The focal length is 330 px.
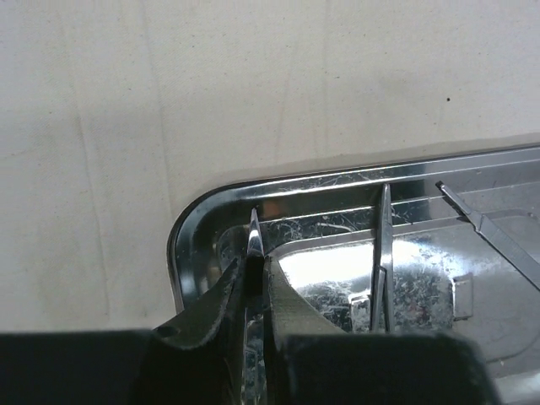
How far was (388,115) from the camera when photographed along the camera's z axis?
16.1cm

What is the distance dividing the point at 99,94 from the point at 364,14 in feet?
0.413

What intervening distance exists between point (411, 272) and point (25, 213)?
192 mm

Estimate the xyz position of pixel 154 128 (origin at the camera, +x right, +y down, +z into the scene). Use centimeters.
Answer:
(-5.5, -3.5, 14.9)

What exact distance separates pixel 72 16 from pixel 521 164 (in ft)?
0.744

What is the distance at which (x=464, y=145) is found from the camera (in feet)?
0.554

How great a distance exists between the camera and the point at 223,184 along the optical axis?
157 mm

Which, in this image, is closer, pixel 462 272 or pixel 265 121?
pixel 265 121

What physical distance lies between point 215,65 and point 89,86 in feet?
0.183

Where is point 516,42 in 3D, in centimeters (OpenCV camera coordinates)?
(12.1, -8.2, 16.3)

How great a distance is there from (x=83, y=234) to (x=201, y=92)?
0.086 meters

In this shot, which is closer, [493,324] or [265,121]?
[265,121]

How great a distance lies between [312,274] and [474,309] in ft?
0.323

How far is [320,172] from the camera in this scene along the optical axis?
0.523ft

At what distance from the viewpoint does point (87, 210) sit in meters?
0.151

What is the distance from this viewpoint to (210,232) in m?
0.157

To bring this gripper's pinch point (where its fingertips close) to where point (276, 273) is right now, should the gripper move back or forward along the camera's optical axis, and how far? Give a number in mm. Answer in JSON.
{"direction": "back", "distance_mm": 30}

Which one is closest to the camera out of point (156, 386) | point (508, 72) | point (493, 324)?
point (156, 386)

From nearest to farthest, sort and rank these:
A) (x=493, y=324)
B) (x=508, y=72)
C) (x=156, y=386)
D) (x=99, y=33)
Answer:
(x=156, y=386) → (x=99, y=33) → (x=508, y=72) → (x=493, y=324)

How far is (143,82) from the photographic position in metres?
0.145

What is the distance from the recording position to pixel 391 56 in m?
0.157

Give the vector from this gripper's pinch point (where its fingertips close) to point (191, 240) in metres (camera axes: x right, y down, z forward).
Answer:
(-0.032, -0.008, 0.007)

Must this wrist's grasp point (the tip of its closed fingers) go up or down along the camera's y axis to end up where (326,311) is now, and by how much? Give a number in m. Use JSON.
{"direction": "down", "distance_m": 0.032}

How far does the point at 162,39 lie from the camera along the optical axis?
14.3cm

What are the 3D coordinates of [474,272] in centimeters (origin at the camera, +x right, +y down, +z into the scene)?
(11.1, 3.8, 18.1)

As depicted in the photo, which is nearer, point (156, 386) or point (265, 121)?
point (156, 386)

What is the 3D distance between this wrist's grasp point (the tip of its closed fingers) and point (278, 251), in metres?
0.019
